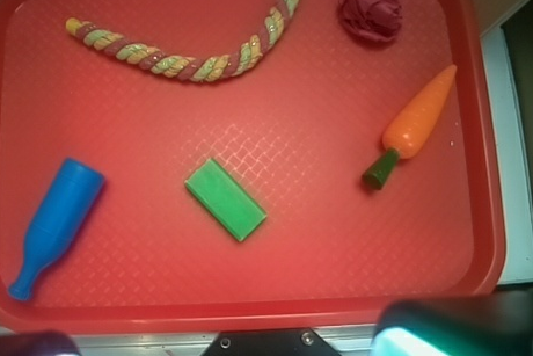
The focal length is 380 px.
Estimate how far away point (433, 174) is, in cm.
29.9
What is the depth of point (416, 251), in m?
0.294
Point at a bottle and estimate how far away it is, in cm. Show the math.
Pixel: (58, 226)
Endpoints: (15, 299), (87, 166)
Apparent span = √((87 - 15)² + (299 - 166)²) = 151 px
True span ≈ 11.2 cm
Distance from the camera = focal length · true span / apparent span = 380 · 11.2 / 151 = 28.2 cm
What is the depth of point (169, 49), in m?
0.302
